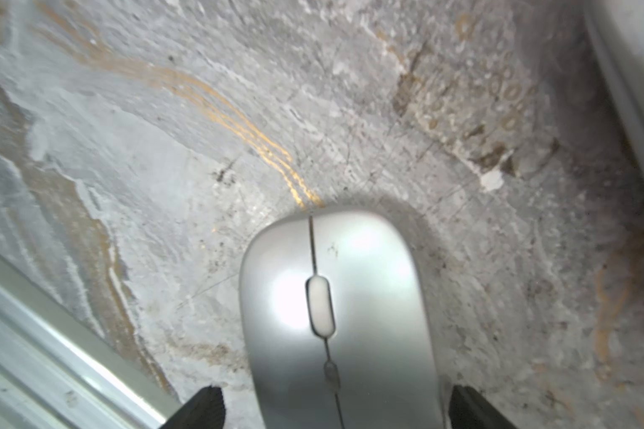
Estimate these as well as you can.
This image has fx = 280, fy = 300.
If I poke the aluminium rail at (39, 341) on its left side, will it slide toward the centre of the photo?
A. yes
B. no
A.
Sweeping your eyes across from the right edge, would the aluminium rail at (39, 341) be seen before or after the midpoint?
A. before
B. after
B.
